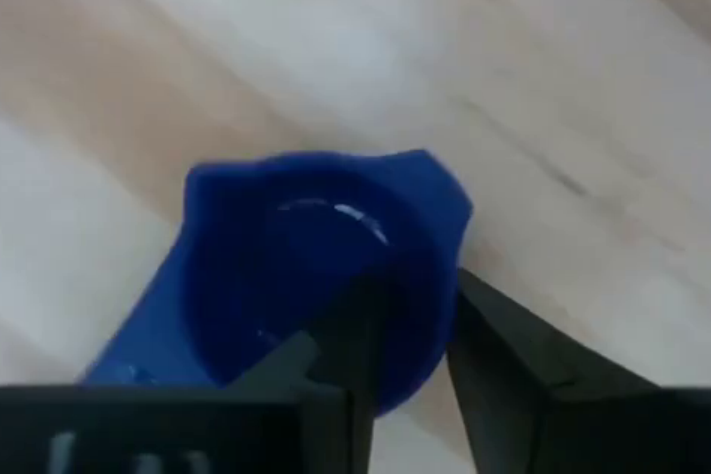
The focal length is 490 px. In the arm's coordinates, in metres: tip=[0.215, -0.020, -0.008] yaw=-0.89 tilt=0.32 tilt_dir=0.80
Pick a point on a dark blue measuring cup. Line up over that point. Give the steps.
Dark blue measuring cup: pixel (287, 258)
Going straight down, the gripper lands at: (416, 291)
Gap right in the image ≈ -0.026 m
Gap up in the image ≈ 0.009 m
Image right, in the arm's axes = (cos(yaw), sin(yaw)) = (cos(-0.89), sin(-0.89)) = (0.629, -0.777)
Image up, in the arm's axes = (-sin(yaw), cos(yaw)) = (0.777, 0.629)
Move = gap right * image right + gap up * image up = -0.026 * (0.629, -0.777) + 0.009 * (0.777, 0.629) = (-0.009, 0.026) m
Target = tip + move = (0.215, -0.020) + (-0.009, 0.026) = (0.206, 0.006) m
Distance to move = sqrt((-0.009)^2 + 0.026^2) = 0.028 m
Lined up before the move (within 0.02 m)? 0.028 >= 0.02, so no
